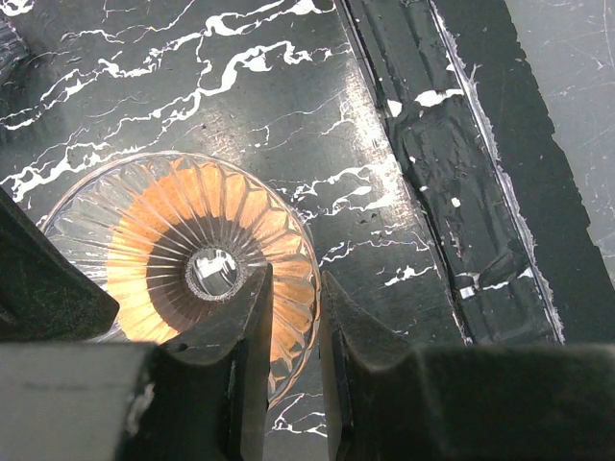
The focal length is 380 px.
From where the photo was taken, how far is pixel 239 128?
12.66 inches

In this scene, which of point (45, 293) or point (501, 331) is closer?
point (45, 293)

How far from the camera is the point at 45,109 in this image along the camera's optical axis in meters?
0.332

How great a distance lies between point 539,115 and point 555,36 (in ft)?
0.214

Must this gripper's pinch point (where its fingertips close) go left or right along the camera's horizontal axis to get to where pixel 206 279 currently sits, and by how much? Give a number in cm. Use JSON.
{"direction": "left", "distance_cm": 4.4}

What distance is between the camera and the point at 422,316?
315 millimetres

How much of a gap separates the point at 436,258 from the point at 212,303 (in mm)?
207

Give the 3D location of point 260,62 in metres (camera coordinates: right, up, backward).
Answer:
(-0.034, 0.145, -0.319)

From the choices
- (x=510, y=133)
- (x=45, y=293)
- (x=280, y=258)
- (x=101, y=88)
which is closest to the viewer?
(x=45, y=293)

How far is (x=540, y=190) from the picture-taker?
30.7cm

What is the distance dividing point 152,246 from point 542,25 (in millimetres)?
345

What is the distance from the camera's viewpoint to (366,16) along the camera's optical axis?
31.4 cm

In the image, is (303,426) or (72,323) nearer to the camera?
(72,323)

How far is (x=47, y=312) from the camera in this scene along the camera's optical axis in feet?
0.373

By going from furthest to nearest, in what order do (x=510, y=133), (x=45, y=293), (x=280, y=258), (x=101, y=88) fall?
(x=101, y=88) > (x=510, y=133) > (x=280, y=258) > (x=45, y=293)

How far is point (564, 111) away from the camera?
30.5 cm

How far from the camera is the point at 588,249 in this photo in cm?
30.6

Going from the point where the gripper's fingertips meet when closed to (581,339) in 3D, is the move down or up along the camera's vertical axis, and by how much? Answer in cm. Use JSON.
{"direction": "down", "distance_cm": 6.9}

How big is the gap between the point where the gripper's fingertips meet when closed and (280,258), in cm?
2.4

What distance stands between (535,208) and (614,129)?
9.0cm

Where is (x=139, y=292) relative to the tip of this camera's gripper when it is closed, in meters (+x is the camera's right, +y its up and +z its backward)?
(-0.075, -0.010, -0.030)

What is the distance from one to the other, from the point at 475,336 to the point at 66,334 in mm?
301

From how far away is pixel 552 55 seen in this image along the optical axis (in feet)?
1.000

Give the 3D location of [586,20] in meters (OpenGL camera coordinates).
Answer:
(0.232, 0.172, -0.303)

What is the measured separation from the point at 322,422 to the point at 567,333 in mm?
336

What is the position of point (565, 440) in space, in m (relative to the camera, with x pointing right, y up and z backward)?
(0.020, -0.016, -0.029)
